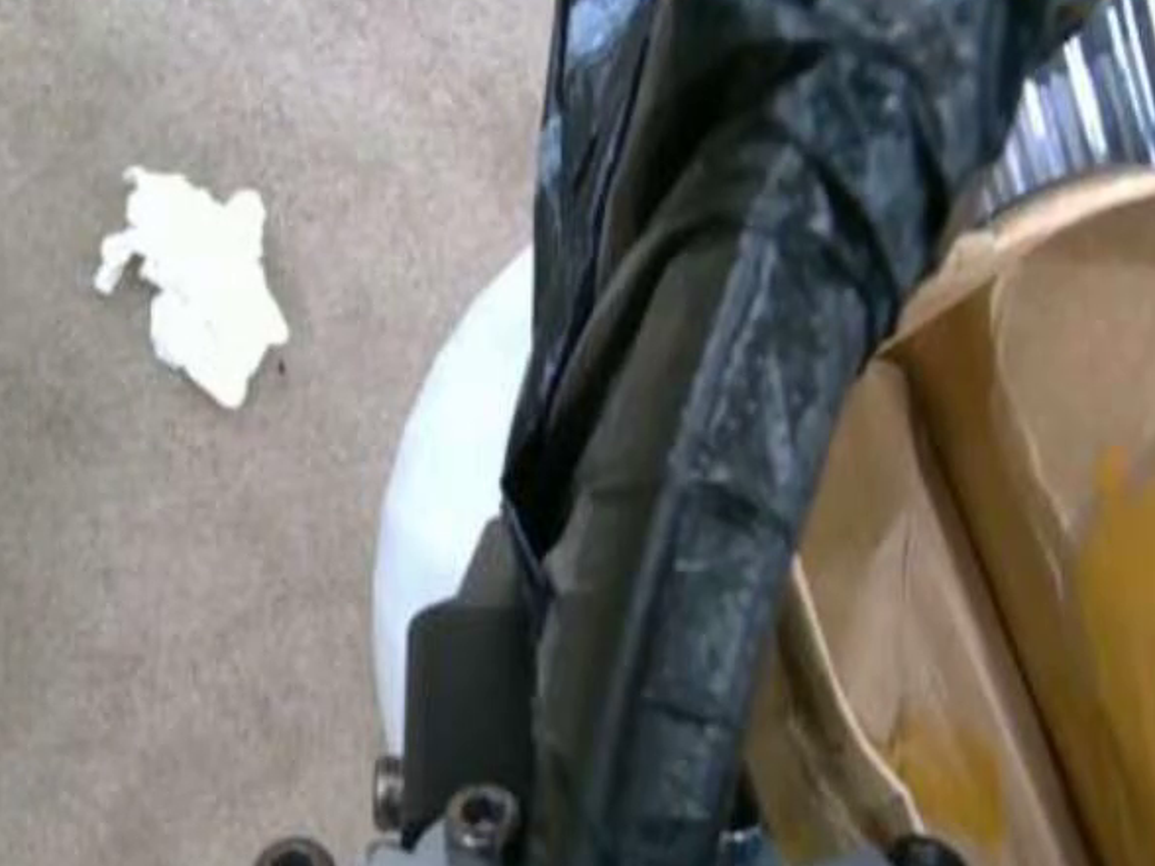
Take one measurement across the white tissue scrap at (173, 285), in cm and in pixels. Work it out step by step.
True size: about 9.7 cm
Opposite edges: (98, 270), (277, 306)
Size in the image = sqrt((277 - 98)^2 + (306 - 270)^2) = 183 px
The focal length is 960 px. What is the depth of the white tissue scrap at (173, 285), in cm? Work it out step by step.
Depth = focal length * true size / size in the image = 960 * 9.7 / 183 = 50.9 cm
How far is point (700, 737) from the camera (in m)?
0.078
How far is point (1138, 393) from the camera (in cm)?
12.1
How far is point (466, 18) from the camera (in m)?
0.719
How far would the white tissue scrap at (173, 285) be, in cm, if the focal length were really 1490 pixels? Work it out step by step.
Depth = focal length * true size / size in the image = 1490 * 9.7 / 183 = 79.0 cm
